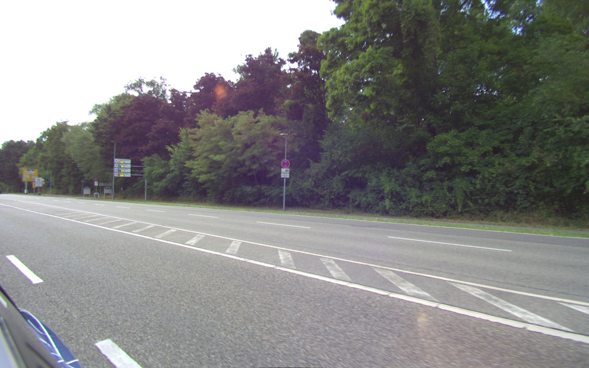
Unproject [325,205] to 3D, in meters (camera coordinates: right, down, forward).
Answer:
(2.41, 1.48, 20.93)

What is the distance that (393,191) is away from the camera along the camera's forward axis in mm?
16886

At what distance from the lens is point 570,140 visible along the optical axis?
14536mm

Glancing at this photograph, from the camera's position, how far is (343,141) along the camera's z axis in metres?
20.4

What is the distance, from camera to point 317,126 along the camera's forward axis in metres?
23.8

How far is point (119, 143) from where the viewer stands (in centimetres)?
4423

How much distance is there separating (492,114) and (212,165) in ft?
77.8

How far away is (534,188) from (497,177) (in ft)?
4.79

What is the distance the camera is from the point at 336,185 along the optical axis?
2003 centimetres

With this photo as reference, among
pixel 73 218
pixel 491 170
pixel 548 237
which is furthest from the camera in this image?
pixel 73 218

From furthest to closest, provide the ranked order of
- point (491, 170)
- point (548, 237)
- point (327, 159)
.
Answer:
1. point (327, 159)
2. point (491, 170)
3. point (548, 237)

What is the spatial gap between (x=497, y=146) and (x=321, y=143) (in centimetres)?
1037

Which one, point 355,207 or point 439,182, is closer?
point 439,182

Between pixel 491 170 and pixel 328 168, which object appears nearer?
pixel 491 170

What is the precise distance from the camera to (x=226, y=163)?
2588cm

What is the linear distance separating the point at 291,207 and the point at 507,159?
1414cm

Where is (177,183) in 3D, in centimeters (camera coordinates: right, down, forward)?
(-1276, 10, 3467)

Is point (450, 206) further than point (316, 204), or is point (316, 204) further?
point (316, 204)

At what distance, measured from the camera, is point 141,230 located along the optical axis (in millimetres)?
10950

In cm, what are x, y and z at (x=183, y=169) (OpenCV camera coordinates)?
(-1209, -150, 3472)

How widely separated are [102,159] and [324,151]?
136 feet

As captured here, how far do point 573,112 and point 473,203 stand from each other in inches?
208

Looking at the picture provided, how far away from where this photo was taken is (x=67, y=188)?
244 ft
